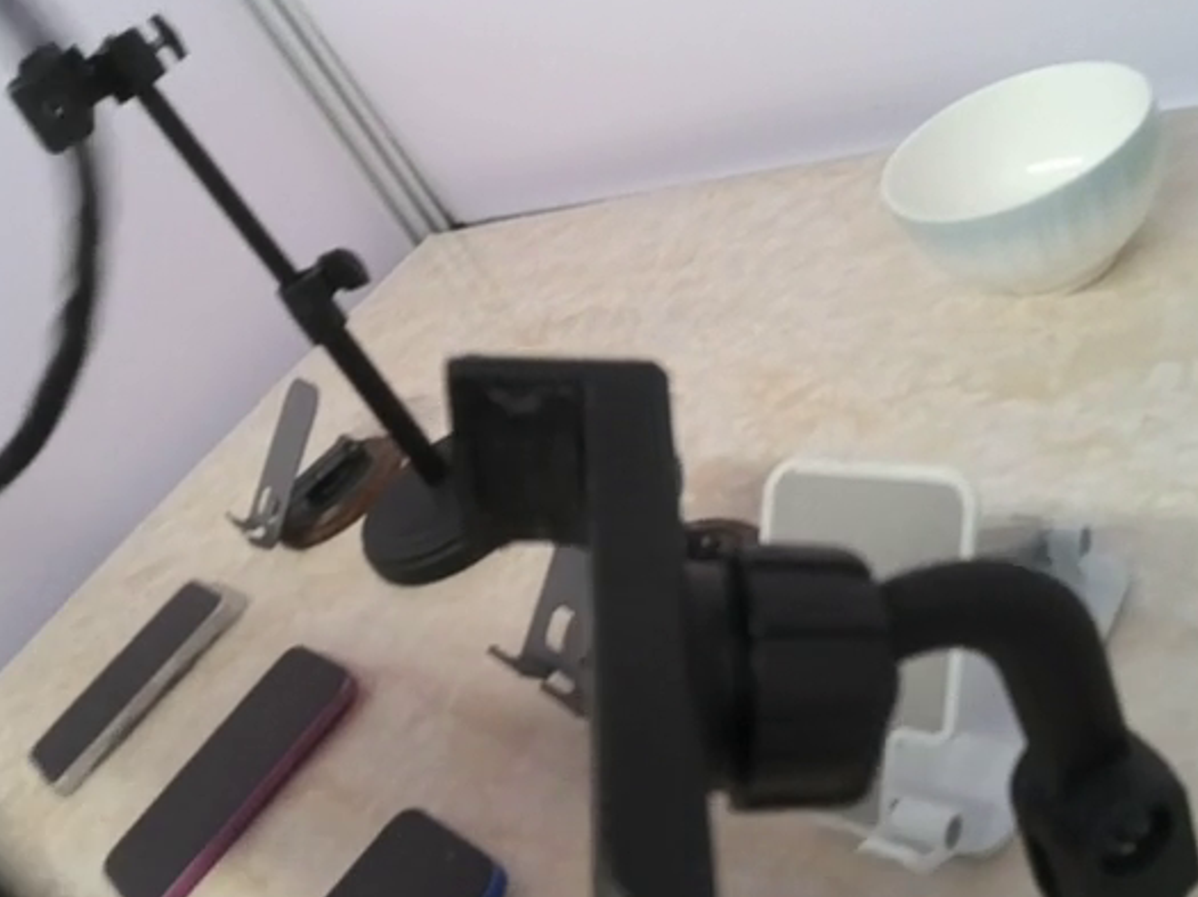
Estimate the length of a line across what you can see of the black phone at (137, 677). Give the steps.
Physical size ≈ 14.8 cm
Edges: (46, 776), (221, 587)
Size in pixels = sqrt((221 - 46)^2 + (776 - 587)^2) = 258 px
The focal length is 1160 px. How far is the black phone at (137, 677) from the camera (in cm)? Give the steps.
Depth = focal length * physical size / size in pixels = 1160 * 14.8 / 258 = 66.5 cm
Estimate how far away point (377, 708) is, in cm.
51.0
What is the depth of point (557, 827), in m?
0.40
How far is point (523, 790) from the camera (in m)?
0.42
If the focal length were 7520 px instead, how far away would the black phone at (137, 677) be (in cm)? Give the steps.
Depth = focal length * physical size / size in pixels = 7520 * 14.8 / 258 = 431.4 cm
